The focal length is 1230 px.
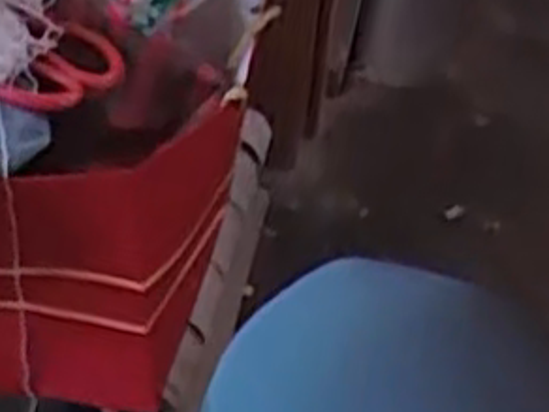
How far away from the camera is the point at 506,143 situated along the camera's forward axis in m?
1.252

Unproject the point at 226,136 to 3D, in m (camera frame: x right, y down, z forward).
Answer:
(-0.027, -0.040, 0.705)

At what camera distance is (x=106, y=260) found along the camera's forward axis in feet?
2.340

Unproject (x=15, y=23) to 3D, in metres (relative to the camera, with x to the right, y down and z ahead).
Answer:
(-0.151, -0.107, 0.710)

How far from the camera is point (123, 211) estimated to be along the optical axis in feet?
2.243

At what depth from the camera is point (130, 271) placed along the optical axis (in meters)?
0.719

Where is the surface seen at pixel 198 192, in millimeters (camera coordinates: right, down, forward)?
(-44, -8, 708)

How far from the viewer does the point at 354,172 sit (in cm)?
114.7

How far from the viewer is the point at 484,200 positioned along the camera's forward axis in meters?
1.215

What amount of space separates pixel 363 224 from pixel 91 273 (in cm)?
48.7

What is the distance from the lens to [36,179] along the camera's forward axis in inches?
25.80

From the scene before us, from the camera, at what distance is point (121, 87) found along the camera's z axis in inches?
28.36

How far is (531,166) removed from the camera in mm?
1264
